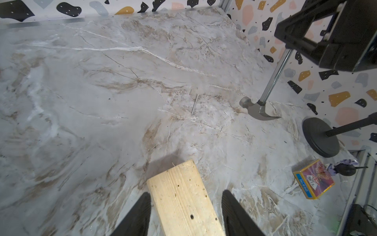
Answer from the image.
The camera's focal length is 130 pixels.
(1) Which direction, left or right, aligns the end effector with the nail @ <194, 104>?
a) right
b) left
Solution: a) right
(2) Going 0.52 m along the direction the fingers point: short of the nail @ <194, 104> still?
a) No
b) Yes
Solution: a) No
